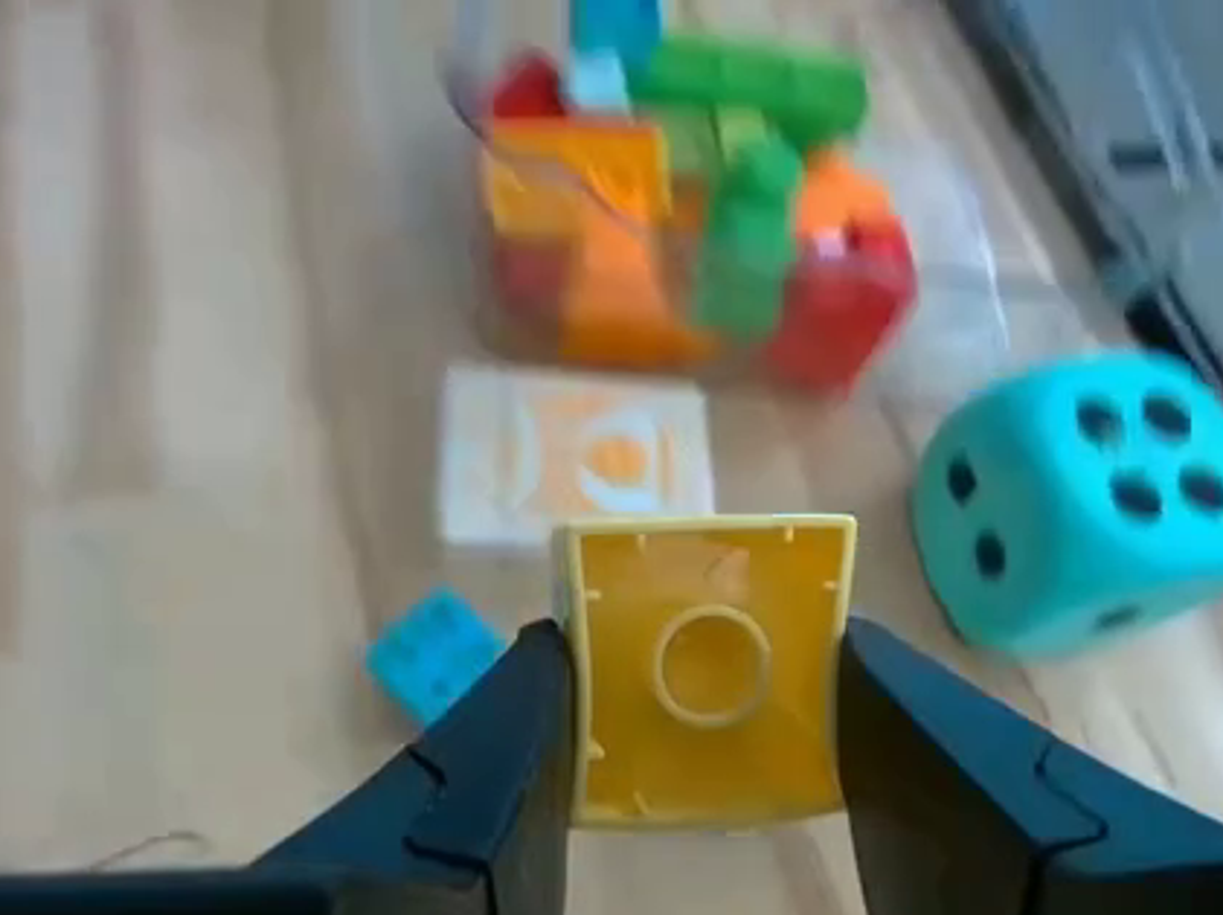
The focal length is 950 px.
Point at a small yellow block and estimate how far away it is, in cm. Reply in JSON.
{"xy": [701, 611], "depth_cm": 9.5}
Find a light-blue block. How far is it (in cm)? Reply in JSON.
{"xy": [1087, 498], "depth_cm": 27.7}
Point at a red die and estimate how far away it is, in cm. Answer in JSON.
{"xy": [855, 280], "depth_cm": 31.9}
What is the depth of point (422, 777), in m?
0.070
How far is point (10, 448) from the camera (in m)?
0.303
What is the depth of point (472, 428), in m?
0.317
